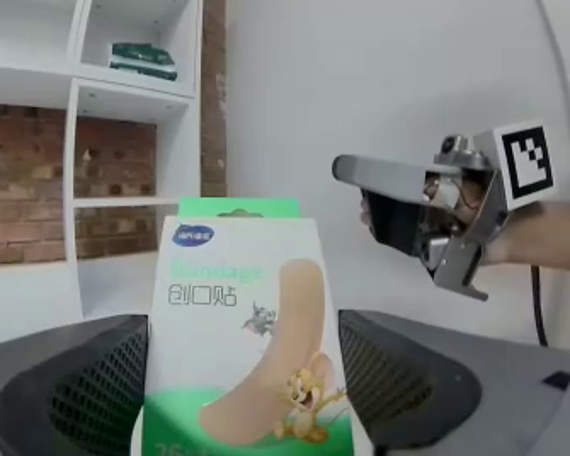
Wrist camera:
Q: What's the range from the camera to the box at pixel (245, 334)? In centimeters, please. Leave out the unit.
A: 9.4
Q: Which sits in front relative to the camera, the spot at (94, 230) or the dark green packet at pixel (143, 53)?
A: dark green packet at pixel (143, 53)
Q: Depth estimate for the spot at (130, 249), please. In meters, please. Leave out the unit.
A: 0.784
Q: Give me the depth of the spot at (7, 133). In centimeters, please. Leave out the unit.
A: 44.3
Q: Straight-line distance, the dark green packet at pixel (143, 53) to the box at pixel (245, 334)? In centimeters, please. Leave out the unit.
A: 65.9
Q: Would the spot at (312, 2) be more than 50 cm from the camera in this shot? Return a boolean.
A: True
